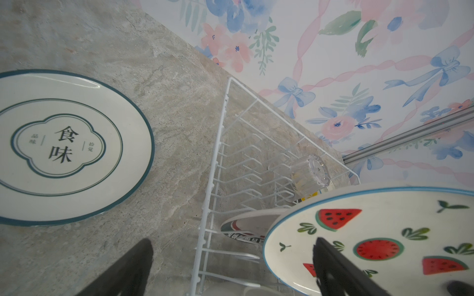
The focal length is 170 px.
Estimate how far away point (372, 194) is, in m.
0.109
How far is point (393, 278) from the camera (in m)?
0.160
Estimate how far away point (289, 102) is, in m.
0.591
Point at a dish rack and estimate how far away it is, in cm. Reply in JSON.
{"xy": [259, 142], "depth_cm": 44.2}
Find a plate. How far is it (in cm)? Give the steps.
Location: (78, 147)
Opposite edges: (77, 74), (77, 220)
Span in the image = 220 − 74 = 146 px
Actual span ≈ 18.0 cm
Distance from the camera = focal length × actual span ÷ span in the image = 170 × 18.0 ÷ 146 = 21.0 cm
